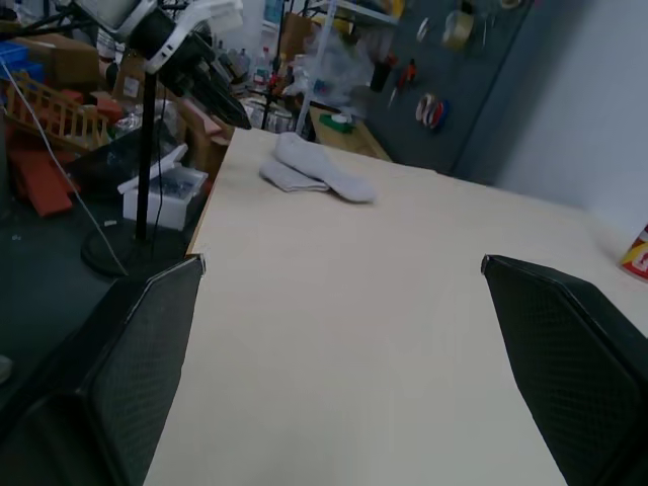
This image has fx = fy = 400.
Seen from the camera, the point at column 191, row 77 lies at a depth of 15.8 in.
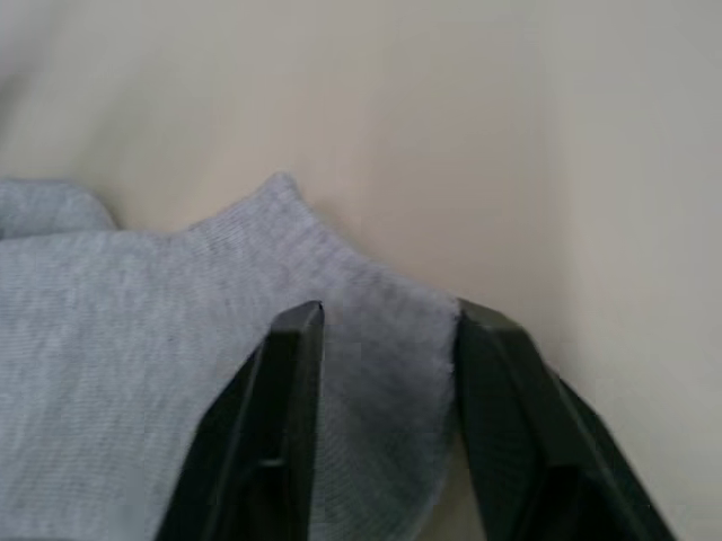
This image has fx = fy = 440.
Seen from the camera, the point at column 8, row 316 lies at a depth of 4.8 in.
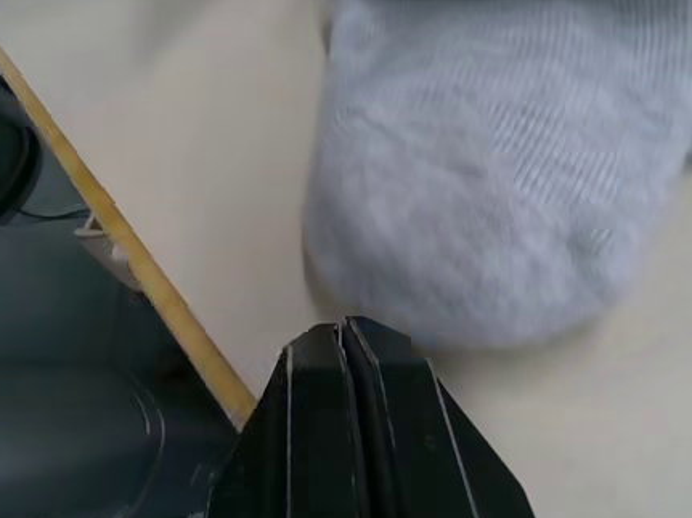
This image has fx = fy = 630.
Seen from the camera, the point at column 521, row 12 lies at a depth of 4.4 in.
